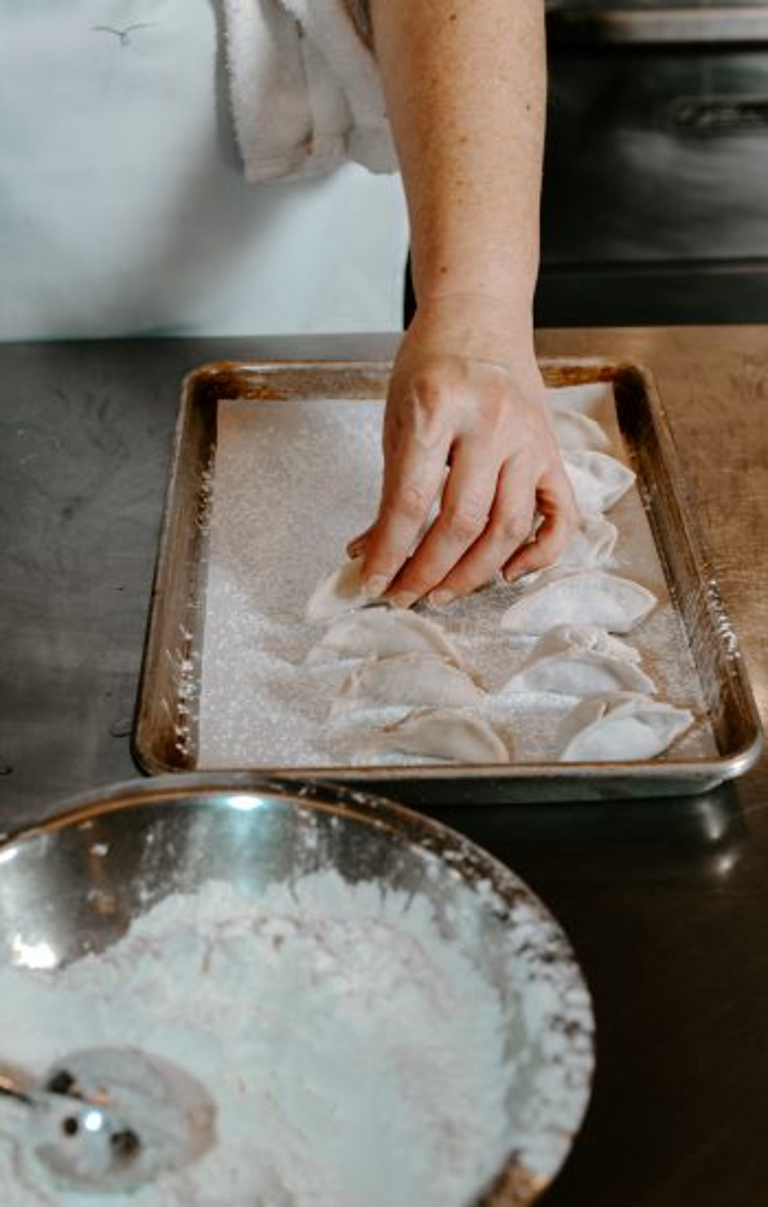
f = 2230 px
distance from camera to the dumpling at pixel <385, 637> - 1.37 m
